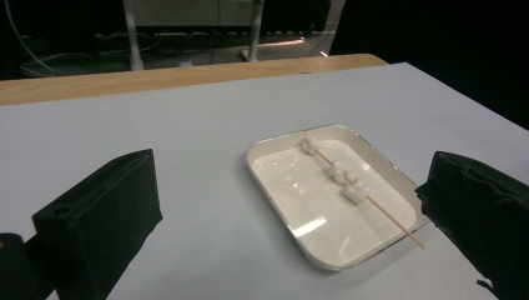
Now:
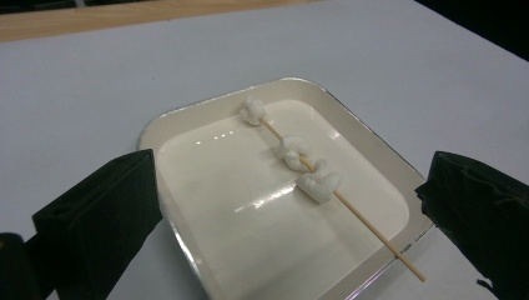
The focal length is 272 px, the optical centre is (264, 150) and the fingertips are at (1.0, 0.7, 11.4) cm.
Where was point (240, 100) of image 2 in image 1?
[302, 137]
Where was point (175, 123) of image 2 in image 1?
[264, 148]
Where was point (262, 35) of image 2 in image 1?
[310, 93]
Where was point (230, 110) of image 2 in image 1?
[295, 143]
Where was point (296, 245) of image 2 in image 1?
[344, 227]
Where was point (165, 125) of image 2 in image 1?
[259, 149]
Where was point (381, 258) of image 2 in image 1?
[397, 237]
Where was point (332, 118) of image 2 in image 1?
[363, 153]
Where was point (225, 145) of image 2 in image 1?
[292, 166]
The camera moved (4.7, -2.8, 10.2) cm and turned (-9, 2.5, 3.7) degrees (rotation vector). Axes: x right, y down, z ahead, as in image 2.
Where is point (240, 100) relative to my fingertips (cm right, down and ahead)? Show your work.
In image 1: (302, 137)
Lens distortion: small
Corrected for the turn = (302, 137) rotated by (9, -2.5, -3.7) degrees = (288, 92)
Disparity in x = 288 − 240 = 48 px
Pixels from centre = 288 − 264 = 24 px
Depth = (focal length × move right − pixels from centre × move ahead) ÷ disparity = (272 × 4.7 − 24 × 10.2) ÷ 48 = (1278.4 − 244.8) ÷ 48 = 1033.6 ÷ 48 = 21.5 cm
Right of the camera = (x − centre x) × depth ÷ focal length = (240 − 264) × 21.5 ÷ 272 = -1.9 cm
Down from the camera = (y − centre y) × depth ÷ focal length = (100 − 150) × 21.5 ÷ 272 = -4.0 cm
Offset = (right, down, depth) − fingertips = (-1.9, -4.0, 21.5) − (1.0, 0.7, 11.4) = (-2.9, -4.7, 10.1) cm
Is that point where the fingertips would close? no
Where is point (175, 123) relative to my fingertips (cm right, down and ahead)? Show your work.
In image 1: (264, 148)
Lens distortion: small
Corrected for the turn = (264, 148) rotated by (9, -2.5, -3.7) degrees = (251, 105)
Disparity in x = 251 − 175 = 76 px
Pixels from centre = 251 − 264 = -13 px
Depth = (focal length × move right − pixels from centre × move ahead) ÷ disparity = (272 × 4.7 − (-13) × 10.2) ÷ 76 = (1278.4 − (-132.6)) ÷ 76 = 1411 ÷ 76 = 18.6 cm
Right of the camera = (x − centre x) × depth ÷ focal length = (175 − 264) × 18.6 ÷ 272 = -6.1 cm
Down from the camera = (y − centre y) × depth ÷ focal length = (123 − 150) × 18.6 ÷ 272 = -1.8 cm
Offset = (right, down, depth) − fingertips = (-6.1, -1.8, 18.6) − (1.0, 0.7, 11.4) = (-7.1, -2.5, 7.2) cm
Is that point where the fingertips would close? no
